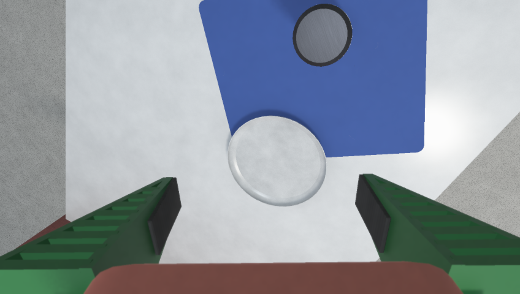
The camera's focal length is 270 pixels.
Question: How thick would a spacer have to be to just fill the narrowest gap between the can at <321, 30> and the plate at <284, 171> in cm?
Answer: 10.4

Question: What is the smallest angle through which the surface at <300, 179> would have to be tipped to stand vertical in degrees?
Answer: 90

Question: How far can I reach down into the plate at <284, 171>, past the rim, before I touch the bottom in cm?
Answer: 1.1

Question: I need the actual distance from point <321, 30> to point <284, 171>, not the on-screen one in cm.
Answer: 26.7

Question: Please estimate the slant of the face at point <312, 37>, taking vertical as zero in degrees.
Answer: 90

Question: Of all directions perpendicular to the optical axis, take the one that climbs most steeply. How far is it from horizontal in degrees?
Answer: 30

